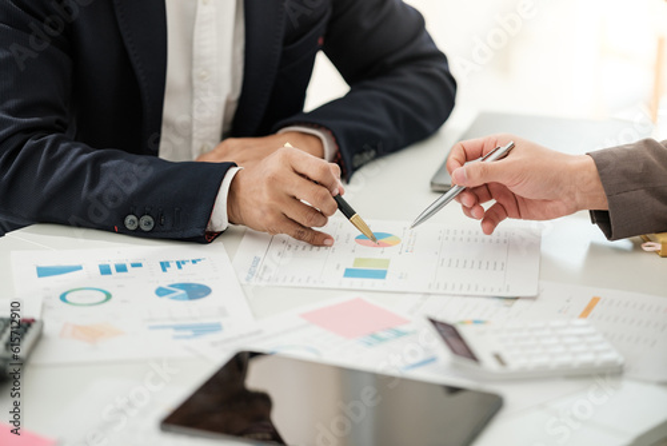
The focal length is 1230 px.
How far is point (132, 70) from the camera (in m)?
1.379
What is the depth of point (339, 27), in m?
1.579
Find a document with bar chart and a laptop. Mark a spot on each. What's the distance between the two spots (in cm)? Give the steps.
Document with bar chart: pixel (399, 261), depth ≈ 113.5 cm
Laptop: pixel (548, 134), depth ≈ 146.3 cm
Difference in the image plane ≈ 24.0 cm
Depth difference = 146.3 - 113.5 = 32.8 cm
Distance = sqrt(difference in the image plane^2 + depth difference^2) = sqrt(24.0^2 + 32.8^2) = 40.6 cm
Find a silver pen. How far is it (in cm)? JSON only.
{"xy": [459, 188], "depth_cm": 118.8}
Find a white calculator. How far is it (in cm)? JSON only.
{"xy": [530, 349], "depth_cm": 96.2}
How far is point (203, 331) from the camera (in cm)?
100.4
